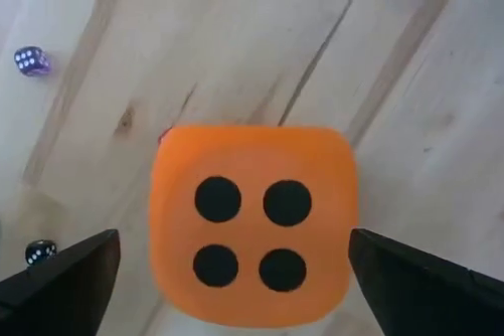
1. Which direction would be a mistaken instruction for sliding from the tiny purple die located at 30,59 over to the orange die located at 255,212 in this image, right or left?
left
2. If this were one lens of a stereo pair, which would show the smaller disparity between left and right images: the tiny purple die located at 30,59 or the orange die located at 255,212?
the tiny purple die
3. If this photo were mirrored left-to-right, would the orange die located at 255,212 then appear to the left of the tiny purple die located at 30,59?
yes
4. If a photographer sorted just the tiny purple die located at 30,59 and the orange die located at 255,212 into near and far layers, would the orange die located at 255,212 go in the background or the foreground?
the foreground
